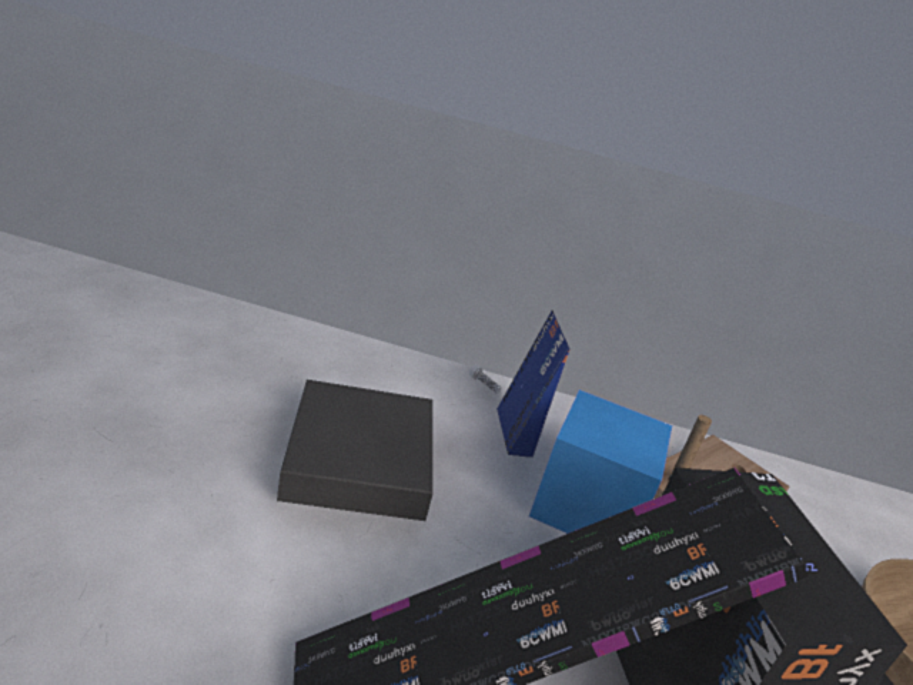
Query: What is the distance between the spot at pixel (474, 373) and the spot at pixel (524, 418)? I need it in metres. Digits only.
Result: 0.079
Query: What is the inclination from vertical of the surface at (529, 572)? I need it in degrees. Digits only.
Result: 56
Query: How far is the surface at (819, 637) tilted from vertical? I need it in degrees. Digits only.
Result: 89
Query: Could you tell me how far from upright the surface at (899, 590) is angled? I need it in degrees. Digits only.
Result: 32
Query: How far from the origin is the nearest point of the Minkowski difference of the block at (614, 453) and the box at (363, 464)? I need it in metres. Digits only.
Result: 0.058
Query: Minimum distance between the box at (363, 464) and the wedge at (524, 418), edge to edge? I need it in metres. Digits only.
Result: 0.050
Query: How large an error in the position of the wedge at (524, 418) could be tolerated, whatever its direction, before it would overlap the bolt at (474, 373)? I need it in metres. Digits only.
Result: 0.014
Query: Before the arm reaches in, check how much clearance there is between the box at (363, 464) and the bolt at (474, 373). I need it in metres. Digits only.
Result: 0.065
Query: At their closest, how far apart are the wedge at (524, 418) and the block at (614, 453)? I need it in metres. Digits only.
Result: 0.012
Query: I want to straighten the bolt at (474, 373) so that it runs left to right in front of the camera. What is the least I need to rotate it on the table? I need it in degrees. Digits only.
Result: 49
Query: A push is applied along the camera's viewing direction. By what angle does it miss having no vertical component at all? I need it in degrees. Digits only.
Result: 29
